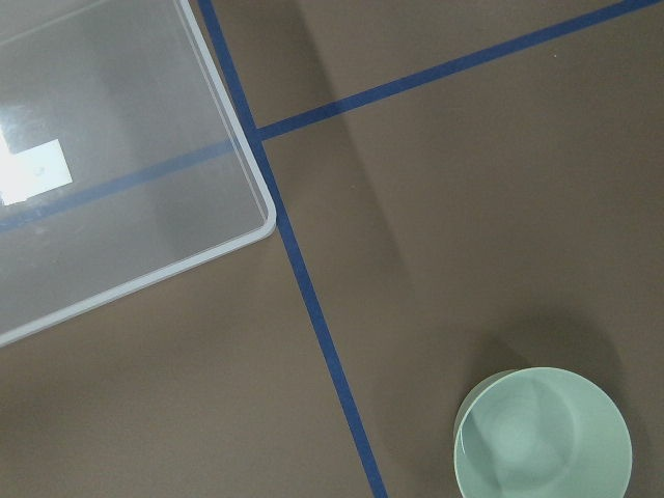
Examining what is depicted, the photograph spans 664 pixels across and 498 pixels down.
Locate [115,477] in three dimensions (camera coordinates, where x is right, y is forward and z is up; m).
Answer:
(-0.160, 0.355, -0.167)

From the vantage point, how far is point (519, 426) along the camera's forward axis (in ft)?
1.18

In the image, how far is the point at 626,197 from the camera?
36.6 cm

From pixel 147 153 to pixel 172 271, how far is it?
13.9 cm

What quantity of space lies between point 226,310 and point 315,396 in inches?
3.63

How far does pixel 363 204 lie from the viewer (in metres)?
0.36

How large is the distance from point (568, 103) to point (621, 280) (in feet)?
0.46

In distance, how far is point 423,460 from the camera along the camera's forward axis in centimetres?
35.9

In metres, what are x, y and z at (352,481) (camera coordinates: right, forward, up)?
(0.015, 0.358, -0.171)

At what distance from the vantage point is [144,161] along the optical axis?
36.1 centimetres

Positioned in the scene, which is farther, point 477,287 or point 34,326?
point 477,287

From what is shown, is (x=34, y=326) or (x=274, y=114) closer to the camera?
(x=34, y=326)

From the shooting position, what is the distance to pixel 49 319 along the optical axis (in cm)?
26.3

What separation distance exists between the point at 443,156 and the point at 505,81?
7.5 cm

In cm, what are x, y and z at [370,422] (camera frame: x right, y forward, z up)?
(2.9, 35.9, -12.7)

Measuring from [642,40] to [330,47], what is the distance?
241mm

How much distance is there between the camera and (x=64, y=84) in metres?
0.36

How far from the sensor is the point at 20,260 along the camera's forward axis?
35.9 centimetres

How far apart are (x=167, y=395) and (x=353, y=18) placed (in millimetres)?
316

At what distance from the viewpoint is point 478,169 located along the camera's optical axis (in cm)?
36.5

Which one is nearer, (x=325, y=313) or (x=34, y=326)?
(x=34, y=326)
